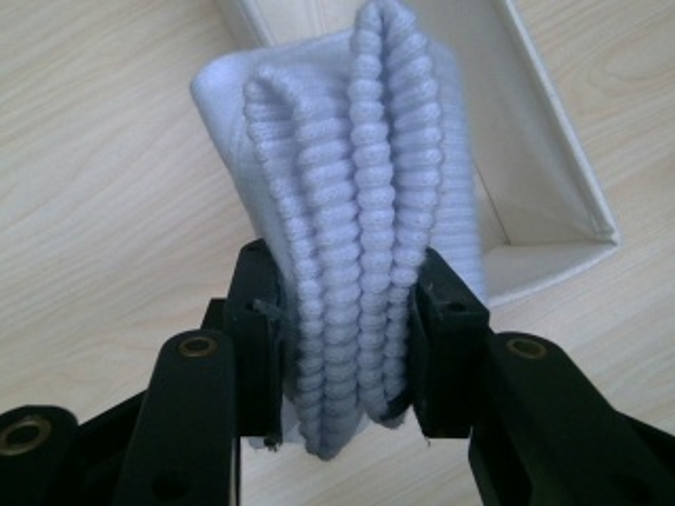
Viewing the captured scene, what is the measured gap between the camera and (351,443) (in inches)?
11.51

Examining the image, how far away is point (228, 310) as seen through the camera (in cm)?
7.7

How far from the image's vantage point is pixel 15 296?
273 millimetres

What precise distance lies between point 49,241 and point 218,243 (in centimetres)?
10.8

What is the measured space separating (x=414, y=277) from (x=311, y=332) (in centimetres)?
2.3

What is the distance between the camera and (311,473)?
0.289 meters

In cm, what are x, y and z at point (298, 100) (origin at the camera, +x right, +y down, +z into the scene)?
(-0.7, -2.8, 8.3)

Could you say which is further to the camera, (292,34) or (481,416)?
(292,34)

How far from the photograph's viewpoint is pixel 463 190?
11.3cm

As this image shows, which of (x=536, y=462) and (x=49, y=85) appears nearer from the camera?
(x=536, y=462)

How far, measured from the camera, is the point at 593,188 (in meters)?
0.205

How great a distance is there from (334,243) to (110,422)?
4.7 centimetres

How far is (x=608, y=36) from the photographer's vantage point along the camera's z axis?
0.323 metres

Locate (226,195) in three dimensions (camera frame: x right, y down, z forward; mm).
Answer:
(-72, -37, 290)

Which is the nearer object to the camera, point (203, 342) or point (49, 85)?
point (203, 342)

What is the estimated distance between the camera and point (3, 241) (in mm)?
273

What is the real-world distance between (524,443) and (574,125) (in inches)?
12.16

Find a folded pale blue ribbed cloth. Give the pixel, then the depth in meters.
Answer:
(365,211), 0.086 meters
